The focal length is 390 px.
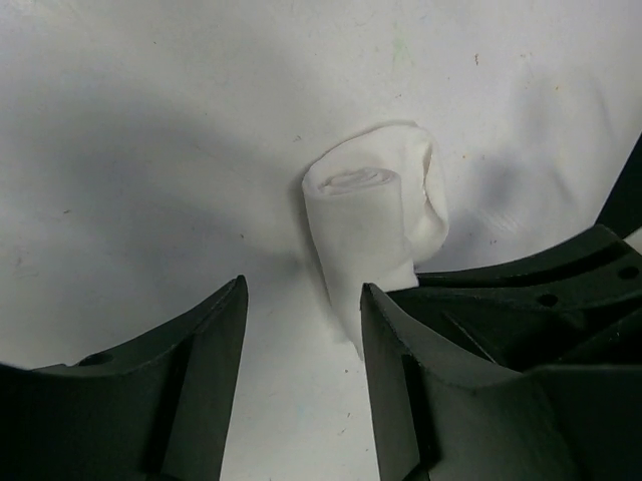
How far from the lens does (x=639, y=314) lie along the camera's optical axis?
15.8 cm

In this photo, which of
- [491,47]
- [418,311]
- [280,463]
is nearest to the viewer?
[418,311]

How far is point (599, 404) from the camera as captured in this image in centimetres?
3.1

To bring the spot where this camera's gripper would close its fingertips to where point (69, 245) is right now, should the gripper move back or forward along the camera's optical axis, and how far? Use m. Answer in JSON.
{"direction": "back", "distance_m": 0.019}

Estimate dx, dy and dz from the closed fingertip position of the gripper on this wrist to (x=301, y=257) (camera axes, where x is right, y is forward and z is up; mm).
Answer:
(-3, 45, 11)

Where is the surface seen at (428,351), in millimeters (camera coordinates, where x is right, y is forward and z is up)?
(23, 82, -23)

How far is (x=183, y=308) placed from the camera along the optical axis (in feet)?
0.54

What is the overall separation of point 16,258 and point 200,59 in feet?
0.29

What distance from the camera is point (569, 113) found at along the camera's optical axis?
1.015ft

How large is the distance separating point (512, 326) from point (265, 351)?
121mm

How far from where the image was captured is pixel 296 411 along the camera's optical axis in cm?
23.7

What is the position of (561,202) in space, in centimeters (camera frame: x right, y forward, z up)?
(22.5, 36.3, 3.7)

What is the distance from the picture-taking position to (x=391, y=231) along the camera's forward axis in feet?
0.57

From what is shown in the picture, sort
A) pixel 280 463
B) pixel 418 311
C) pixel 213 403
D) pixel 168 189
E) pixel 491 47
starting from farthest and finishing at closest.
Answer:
pixel 280 463 → pixel 491 47 → pixel 418 311 → pixel 168 189 → pixel 213 403

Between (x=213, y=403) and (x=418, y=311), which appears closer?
(x=213, y=403)

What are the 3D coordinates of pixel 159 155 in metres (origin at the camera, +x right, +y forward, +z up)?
(-0.056, 0.138, 0.031)

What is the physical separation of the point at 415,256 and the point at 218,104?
5.91 inches

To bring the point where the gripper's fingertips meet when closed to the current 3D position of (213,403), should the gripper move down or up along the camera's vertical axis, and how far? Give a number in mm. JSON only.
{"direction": "down", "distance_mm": 25}

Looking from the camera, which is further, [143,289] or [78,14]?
[143,289]

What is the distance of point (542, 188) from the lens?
32.8cm

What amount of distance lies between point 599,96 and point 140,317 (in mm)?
387

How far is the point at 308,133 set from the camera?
17.1 centimetres

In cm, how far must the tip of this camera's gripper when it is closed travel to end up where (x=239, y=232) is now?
4.1

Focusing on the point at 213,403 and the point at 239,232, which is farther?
the point at 239,232

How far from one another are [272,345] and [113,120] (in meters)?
0.13

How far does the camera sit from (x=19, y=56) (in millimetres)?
107
